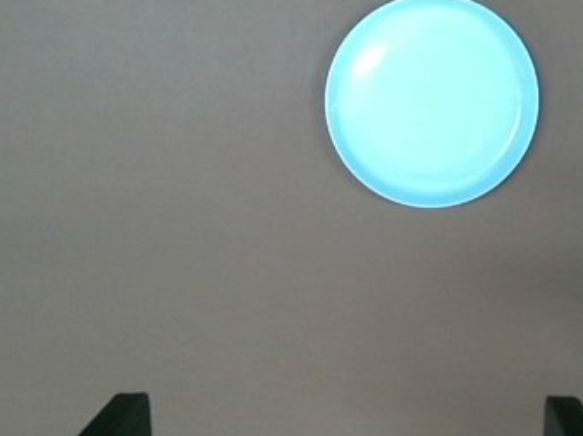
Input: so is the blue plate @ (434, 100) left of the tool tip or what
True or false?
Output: False.
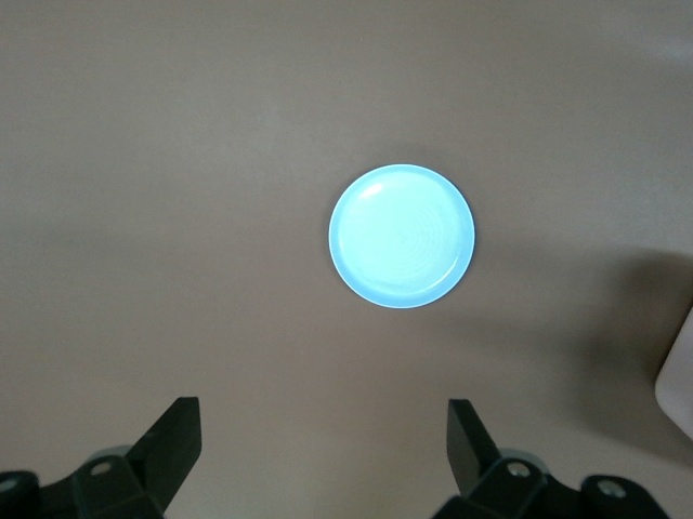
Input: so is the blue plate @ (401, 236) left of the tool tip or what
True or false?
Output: False.
